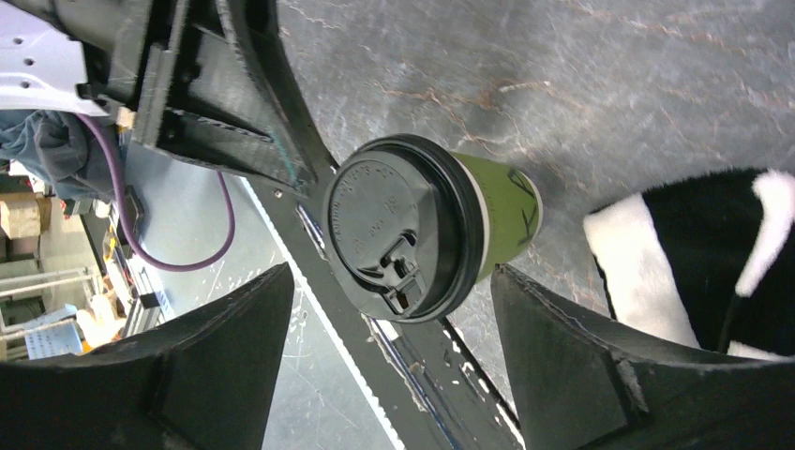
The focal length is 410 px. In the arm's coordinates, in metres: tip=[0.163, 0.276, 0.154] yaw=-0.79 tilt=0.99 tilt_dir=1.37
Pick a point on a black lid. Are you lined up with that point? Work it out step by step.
Black lid: at (393, 219)
Going straight down, the gripper lands at: (428, 261)
Error right in the image ≈ -0.019 m
Error up in the image ≈ 0.016 m
Image right, in the arm's axes = (cos(yaw), sin(yaw)) = (cos(-0.79), sin(-0.79)) = (0.704, -0.710)
Image up, in the arm's axes = (-sin(yaw), cos(yaw)) = (0.710, 0.704)
Move = error right × image right + error up × image up = -0.019 × (0.704, -0.710) + 0.016 × (0.710, 0.704) = (-0.002, 0.025) m
Goal = tip + move = (0.163, 0.276) + (-0.002, 0.025) = (0.161, 0.301) m
Length of the move = √((-0.002)² + 0.025²) = 0.025 m
Lined up (within 0.02 m)? 0.025 ≥ 0.02, so no
